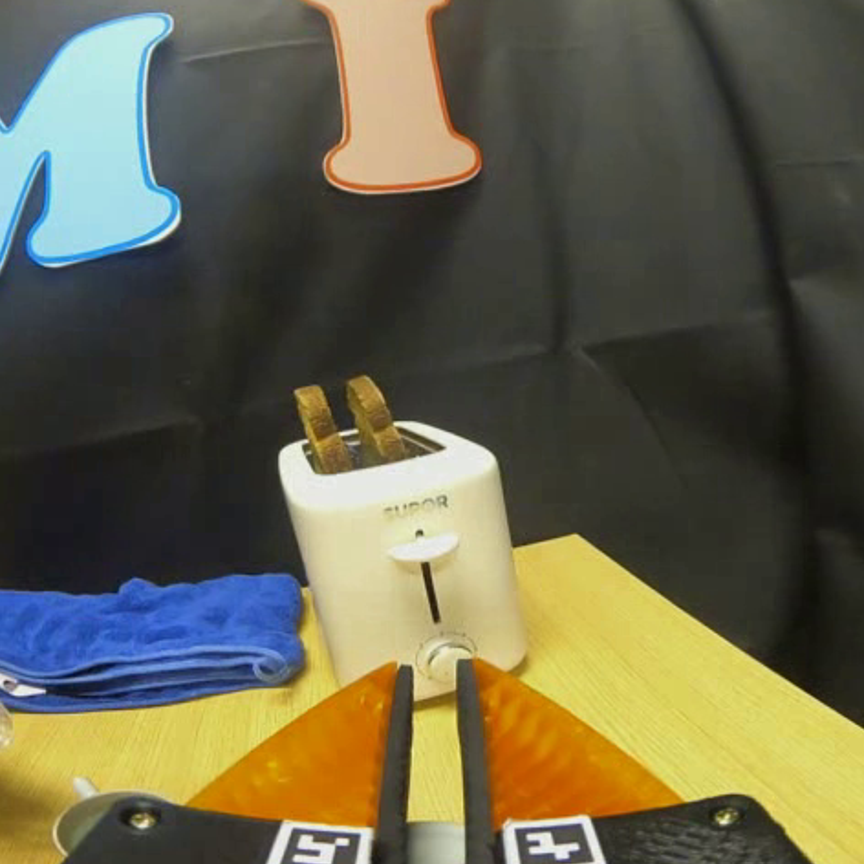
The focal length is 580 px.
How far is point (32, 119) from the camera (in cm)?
40.4
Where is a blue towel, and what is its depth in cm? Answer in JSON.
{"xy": [143, 645], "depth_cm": 36.0}
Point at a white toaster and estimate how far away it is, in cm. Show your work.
Location: (403, 540)
Opposite edges: (308, 581), (509, 540)
Apparent size = sqrt((509 - 308)**2 + (581 - 540)**2) = 205 px
Actual size ~ 11.5 cm
Depth = focal length * actual size / apparent size = 580 * 11.5 / 205 = 32.5 cm
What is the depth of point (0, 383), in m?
0.43
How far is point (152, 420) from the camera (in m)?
0.47
